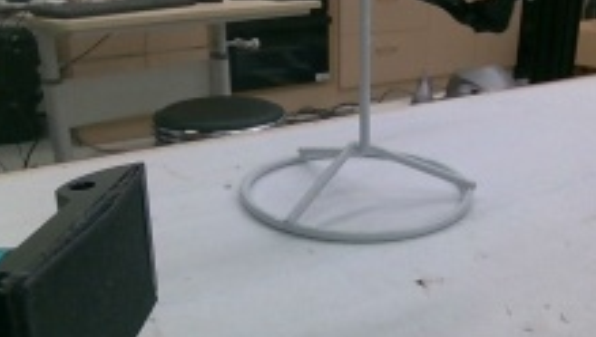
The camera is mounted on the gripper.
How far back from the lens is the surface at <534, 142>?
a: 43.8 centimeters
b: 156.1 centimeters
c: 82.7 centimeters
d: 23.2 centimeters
a

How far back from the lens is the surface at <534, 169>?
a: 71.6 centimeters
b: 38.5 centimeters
b

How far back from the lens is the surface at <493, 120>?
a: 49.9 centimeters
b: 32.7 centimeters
a

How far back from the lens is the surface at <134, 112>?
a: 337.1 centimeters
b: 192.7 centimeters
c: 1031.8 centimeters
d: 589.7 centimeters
b

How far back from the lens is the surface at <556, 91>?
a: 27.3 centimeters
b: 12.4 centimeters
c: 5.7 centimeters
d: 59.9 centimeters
d

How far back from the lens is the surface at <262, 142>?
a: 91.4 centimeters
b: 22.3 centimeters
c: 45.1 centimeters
c

